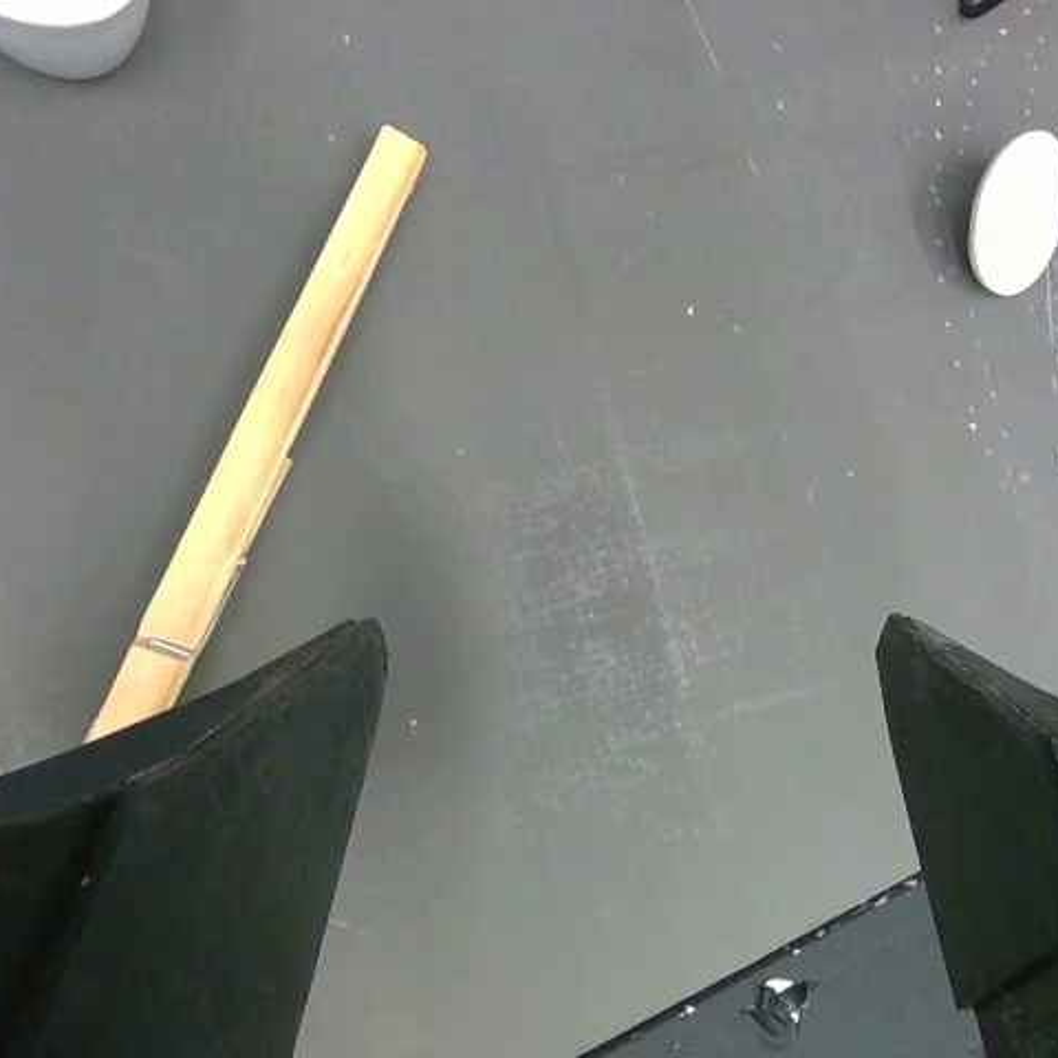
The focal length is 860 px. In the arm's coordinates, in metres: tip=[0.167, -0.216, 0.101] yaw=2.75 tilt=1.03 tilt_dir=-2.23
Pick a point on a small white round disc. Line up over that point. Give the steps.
Small white round disc: pixel (1023, 188)
Spot straight below the gripper: (498, 634)
Gap right in the picture ≈ 0.171 m
Gap up in the picture ≈ 0.146 m
Picture right, in the arm's axes = (cos(yaw), sin(yaw)) = (cos(2.75), sin(2.75)) = (-0.924, 0.382)
Picture up, in the arm's axes = (-sin(yaw), cos(yaw)) = (-0.382, -0.924)
Move = gap right * picture right + gap up * picture up = 0.171 * (-0.924, 0.382) + 0.146 * (-0.382, -0.924) = (-0.214, -0.070) m
Goal = tip + move = (0.167, -0.216) + (-0.214, -0.070) = (-0.047, -0.286) m
Distance to move = sqrt((-0.214)^2 + (-0.070)^2) = 0.225 m
Lined up before moving (within 0.02 m)? 0.225 >= 0.02, so no
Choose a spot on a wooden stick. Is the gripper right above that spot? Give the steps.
Wooden stick: pixel (250, 472)
Spot straight below the gripper: (498, 634)
Gap right in the picture ≈ -0.063 m
Gap up in the picture ≈ 0.037 m
Picture right, in the arm's axes = (cos(yaw), sin(yaw)) = (cos(2.75), sin(2.75)) = (-0.924, 0.382)
Picture up, in the arm's axes = (-sin(yaw), cos(yaw)) = (-0.382, -0.924)
Move = gap right * picture right + gap up * picture up = -0.063 * (-0.924, 0.382) + 0.037 * (-0.382, -0.924) = (0.044, -0.058) m
Goal = tip + move = (0.167, -0.216) + (0.044, -0.058) = (0.211, -0.274) m
Distance to move = sqrt(0.044^2 + (-0.058)^2) = 0.073 m
Lined up (within 0.02 m)? 0.073 >= 0.02, so no
